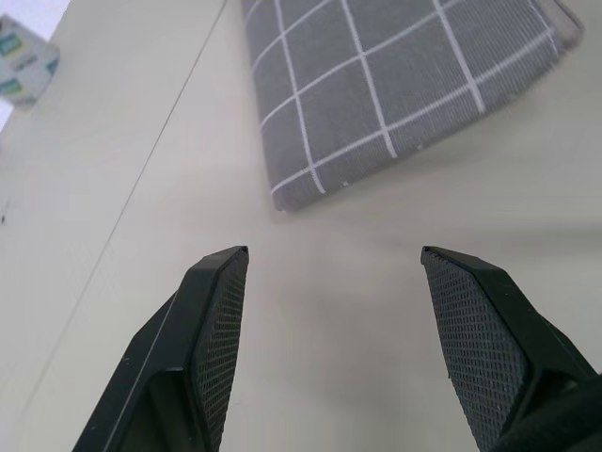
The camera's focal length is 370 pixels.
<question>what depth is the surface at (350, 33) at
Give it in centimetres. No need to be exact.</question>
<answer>approx. 17 cm</answer>
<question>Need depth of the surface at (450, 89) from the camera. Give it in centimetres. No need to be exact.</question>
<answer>approx. 13 cm</answer>
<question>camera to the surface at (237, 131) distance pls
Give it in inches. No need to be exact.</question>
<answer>approx. 8 in</answer>
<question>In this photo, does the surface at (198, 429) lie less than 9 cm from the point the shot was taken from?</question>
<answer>yes</answer>
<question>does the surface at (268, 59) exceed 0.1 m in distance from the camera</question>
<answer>yes</answer>
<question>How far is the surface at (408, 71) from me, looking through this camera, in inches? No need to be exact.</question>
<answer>approx. 6 in</answer>
